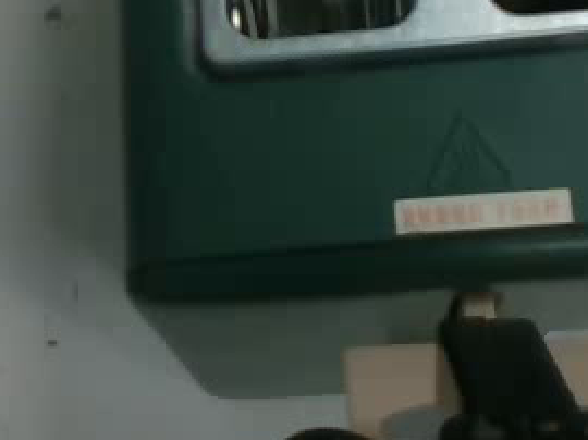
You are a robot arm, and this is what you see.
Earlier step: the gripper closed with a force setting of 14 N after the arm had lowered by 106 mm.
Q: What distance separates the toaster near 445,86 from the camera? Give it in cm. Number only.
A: 23.4
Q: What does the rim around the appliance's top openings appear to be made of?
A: Silvery metal
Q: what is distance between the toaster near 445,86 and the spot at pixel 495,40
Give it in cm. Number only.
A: 1.2
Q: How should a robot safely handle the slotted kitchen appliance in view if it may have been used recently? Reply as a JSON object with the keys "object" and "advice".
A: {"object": "toaster", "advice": "Avoid touching the area around the slots, which may be hot, and hold it by the sides of its body once it has cooled."}
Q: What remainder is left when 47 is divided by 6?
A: Dividing 47 by 6 leaves a remainder of 5.
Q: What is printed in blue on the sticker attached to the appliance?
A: The print is reddish, not blue.
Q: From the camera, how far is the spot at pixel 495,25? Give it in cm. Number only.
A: 23.6
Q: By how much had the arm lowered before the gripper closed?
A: The arm had lowered by 106 mm.
